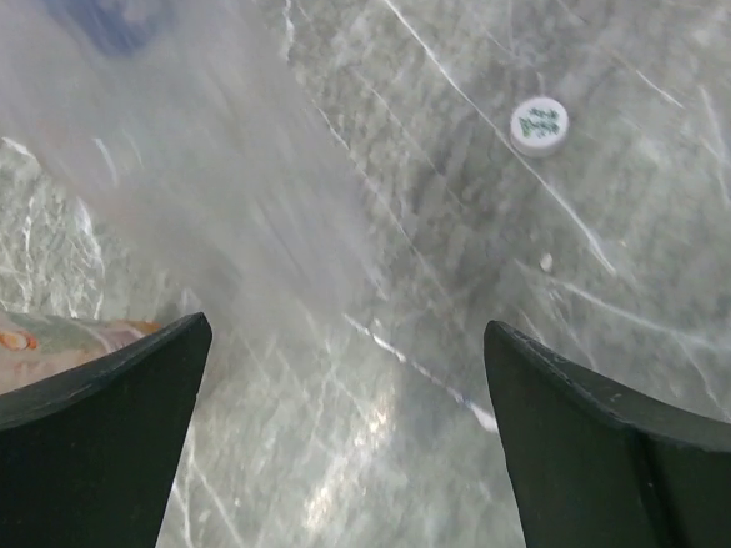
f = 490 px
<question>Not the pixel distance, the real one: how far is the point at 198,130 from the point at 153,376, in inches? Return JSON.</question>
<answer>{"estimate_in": 10.4}</answer>
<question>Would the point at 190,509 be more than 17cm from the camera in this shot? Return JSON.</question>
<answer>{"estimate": true}</answer>
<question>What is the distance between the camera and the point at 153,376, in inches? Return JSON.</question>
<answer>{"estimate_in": 4.4}</answer>
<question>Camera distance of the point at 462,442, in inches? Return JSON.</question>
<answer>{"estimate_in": 10.0}</answer>
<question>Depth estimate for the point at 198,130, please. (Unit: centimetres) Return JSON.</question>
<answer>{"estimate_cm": 33.5}</answer>
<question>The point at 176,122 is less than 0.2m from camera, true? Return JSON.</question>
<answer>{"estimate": false}</answer>
